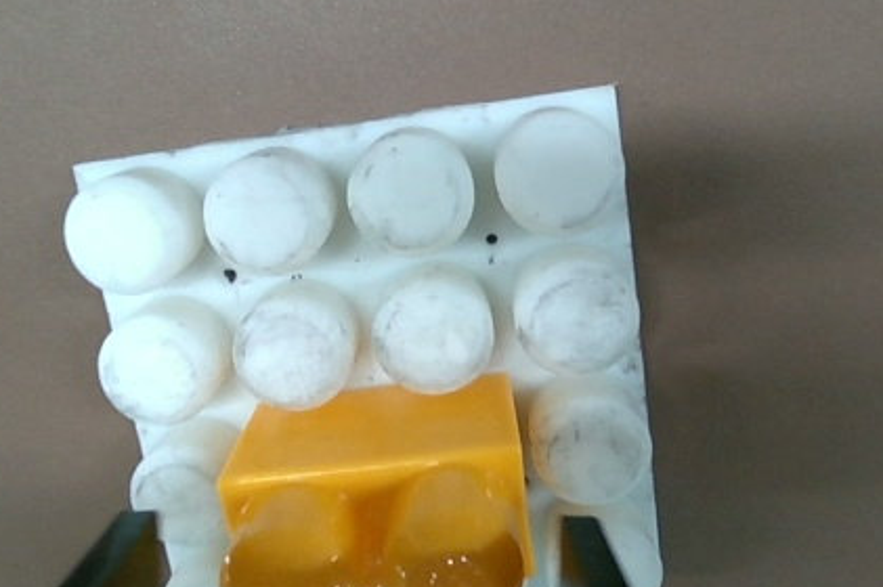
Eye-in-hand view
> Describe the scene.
A white board with rows of round, scuffed white studs lies on a plain brown surface. A shiny yellow-orange block sits among the studs near the bottom of the view. Two dark, blurry gripper tips show at the lower edge, one on either side of the block.
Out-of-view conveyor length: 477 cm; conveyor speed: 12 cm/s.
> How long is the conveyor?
The conveyor is 477 cm long.
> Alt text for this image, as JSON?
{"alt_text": "A yellow-orange block on a white board with rounded white studs, on a brown surface"}
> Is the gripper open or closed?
Open, fingers spread apart
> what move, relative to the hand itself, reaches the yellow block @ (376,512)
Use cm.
Roughly 0.4cm to the right, 0.9cm up and 0.6cm back.
